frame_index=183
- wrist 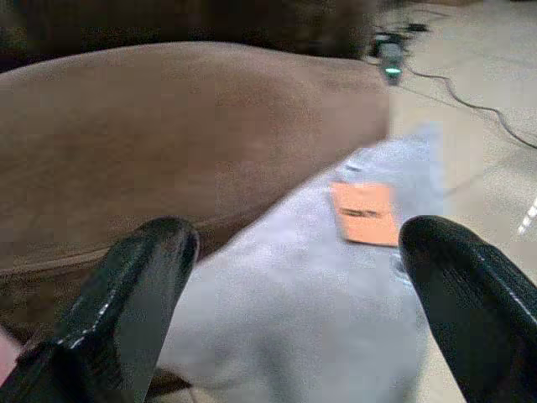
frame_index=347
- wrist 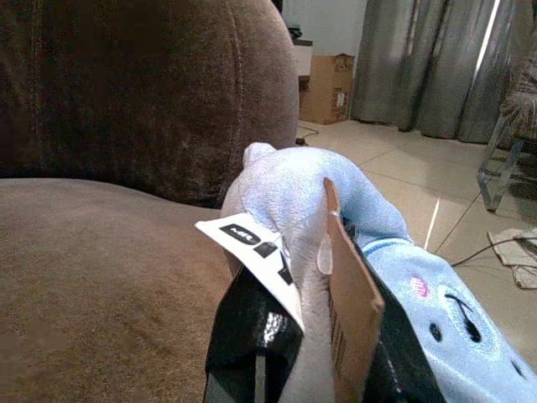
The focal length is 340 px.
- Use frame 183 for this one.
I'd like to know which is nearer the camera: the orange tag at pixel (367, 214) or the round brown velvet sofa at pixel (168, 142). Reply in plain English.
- Should be the orange tag.
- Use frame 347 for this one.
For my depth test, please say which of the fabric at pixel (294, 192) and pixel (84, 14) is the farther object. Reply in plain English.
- Pixel (84, 14) is the more distant one.
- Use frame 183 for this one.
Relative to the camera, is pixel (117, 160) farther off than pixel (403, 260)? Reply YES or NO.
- YES
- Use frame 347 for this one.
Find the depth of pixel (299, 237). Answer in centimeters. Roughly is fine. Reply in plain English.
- Roughly 9 cm.
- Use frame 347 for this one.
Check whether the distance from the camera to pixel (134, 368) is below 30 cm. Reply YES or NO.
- YES
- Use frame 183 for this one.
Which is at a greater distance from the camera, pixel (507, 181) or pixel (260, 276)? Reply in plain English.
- Pixel (507, 181) is the farther one.
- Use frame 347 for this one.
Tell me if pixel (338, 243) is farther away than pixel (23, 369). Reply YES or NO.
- NO
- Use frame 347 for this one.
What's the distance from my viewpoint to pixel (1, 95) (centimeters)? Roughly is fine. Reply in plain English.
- Estimated at 42 cm.
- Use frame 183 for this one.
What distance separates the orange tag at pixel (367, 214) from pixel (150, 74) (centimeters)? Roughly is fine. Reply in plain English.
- approx 32 cm
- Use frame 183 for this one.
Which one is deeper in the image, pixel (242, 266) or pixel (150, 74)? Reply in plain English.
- Pixel (150, 74) is the more distant one.
